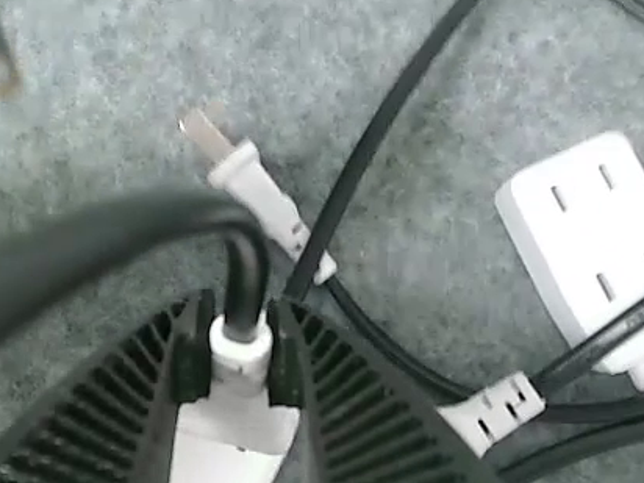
(1) Point (366, 155) closer than 7.9 cm to the lens? (Y/N)
Solution: N
(2) So how far away from us is the white plug seen at (238, 350) in this picture (cm)?
Solution: 12.1 cm
(3) How far from the camera would you say point (182, 108) is (cm)?
Solution: 19.6 cm
(4) Need depth of the loose two-prong plug seen at (249, 183) from the camera. [cm]
Solution: 17.1 cm
